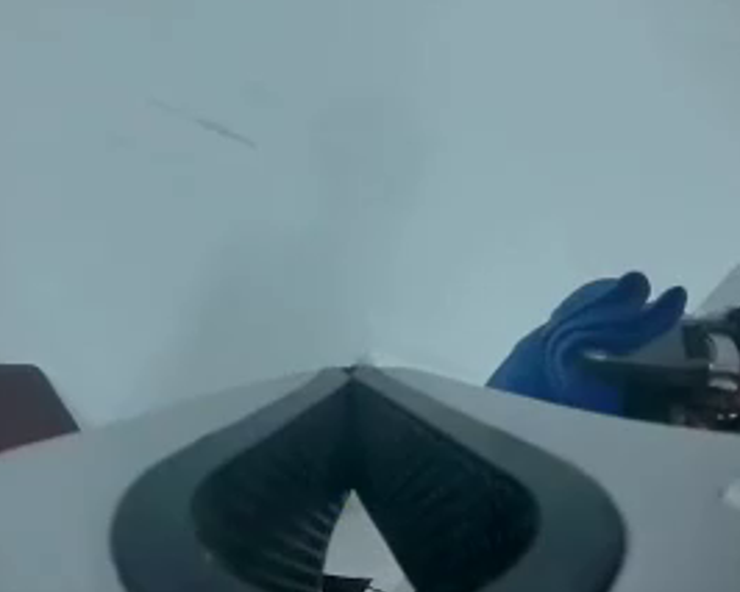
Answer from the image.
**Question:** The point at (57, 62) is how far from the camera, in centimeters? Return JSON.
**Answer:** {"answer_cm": 65.3}

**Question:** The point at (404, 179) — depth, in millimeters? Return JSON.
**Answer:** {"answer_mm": 903}

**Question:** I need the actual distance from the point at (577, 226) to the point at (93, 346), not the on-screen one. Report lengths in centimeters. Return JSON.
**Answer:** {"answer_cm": 121.6}

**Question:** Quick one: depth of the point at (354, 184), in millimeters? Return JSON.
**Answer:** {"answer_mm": 881}

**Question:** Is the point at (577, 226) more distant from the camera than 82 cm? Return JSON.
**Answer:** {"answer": true}

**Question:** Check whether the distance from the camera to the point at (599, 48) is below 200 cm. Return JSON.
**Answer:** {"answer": true}

